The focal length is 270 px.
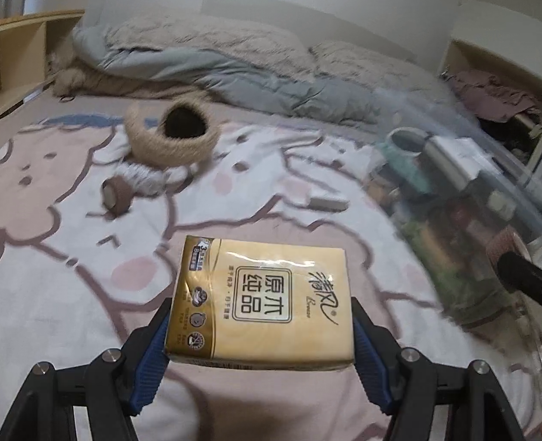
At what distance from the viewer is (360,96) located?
79.7 cm

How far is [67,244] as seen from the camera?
0.781ft

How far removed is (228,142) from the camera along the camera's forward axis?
455mm

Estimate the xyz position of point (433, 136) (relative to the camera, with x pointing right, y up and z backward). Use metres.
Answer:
(0.225, 0.118, -0.304)

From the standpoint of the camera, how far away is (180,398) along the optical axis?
0.155 m

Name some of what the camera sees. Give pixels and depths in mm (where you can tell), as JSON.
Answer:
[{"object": "bed", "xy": [24, 304]}, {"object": "crumpled grey-white wad", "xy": [144, 175], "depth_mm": 326}, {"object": "yellow tissue pack", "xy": [261, 304], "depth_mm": 95}, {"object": "folded grey duvet", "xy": [239, 67], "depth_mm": 686}, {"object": "small white box", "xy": [330, 203], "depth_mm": 398}, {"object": "fuzzy beige slipper", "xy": [172, 140]}]

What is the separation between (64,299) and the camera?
0.615 ft

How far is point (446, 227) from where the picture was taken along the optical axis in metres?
0.303

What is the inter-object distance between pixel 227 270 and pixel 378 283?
25.7 centimetres

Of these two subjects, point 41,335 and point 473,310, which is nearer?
point 41,335

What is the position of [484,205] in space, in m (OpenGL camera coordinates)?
(0.252, 0.021, -0.237)

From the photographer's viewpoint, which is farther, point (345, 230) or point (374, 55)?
point (374, 55)

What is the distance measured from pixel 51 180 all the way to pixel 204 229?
0.888 feet

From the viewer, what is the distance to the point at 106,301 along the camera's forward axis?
0.204 m

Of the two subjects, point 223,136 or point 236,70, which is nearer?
point 223,136

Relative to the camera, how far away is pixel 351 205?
0.429 m

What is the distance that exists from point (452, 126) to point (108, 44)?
93.7 centimetres

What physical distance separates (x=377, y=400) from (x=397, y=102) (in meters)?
0.391
